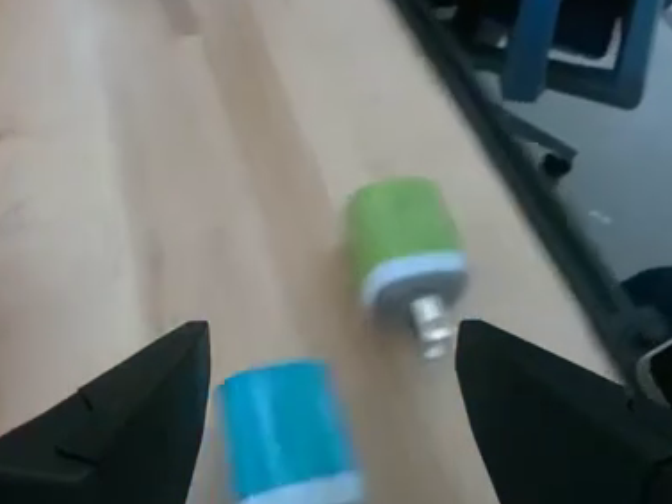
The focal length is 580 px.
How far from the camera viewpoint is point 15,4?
230mm

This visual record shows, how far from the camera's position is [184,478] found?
8.6 cm

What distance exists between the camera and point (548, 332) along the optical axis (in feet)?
0.63

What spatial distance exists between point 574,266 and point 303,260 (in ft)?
0.31

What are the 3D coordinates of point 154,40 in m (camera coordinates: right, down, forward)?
(-0.076, -0.089, 0.234)

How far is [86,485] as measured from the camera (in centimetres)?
5.3

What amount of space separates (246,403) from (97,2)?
0.646 feet

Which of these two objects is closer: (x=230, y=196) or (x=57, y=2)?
(x=230, y=196)

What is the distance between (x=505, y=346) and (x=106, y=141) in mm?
161

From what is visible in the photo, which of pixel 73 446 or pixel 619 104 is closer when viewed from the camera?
pixel 73 446

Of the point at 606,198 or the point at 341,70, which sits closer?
the point at 341,70

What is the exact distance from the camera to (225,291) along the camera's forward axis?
177mm

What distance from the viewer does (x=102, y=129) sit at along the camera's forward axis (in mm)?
202

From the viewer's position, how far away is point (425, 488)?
0.16m

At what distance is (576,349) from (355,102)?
12.3cm

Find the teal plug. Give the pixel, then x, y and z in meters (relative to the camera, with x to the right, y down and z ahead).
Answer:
(286, 438), at (-0.011, 0.042, 0.130)

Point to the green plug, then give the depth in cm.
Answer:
(405, 253), 16.3 cm

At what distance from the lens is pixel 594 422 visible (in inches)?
2.79

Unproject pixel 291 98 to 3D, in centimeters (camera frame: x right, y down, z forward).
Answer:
(-1.8, -6.2, 23.0)
